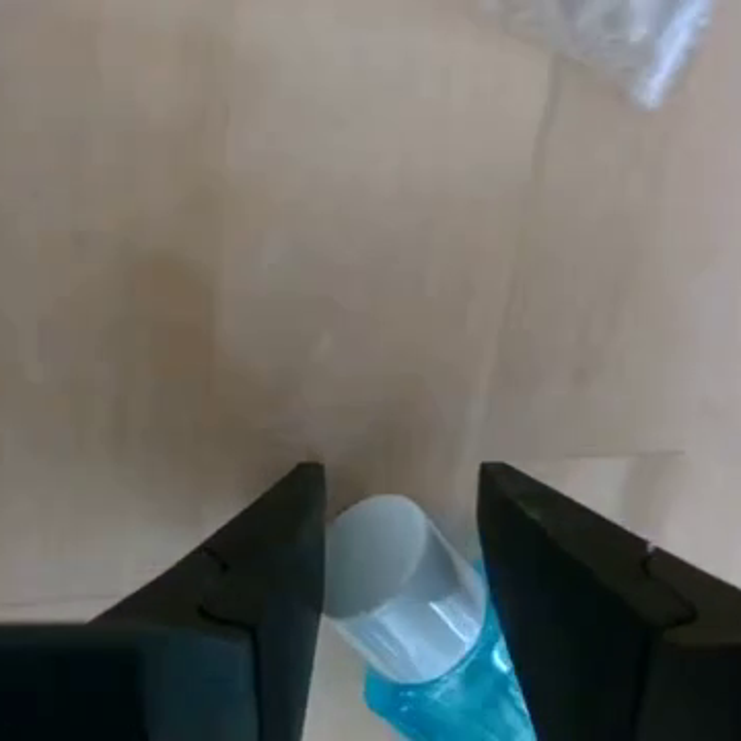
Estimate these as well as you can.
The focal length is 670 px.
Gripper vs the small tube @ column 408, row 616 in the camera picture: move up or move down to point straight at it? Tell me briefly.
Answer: Down, in its own frame.
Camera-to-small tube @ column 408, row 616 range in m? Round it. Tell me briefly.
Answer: The small tube @ column 408, row 616 sits about 0.10 metres away.
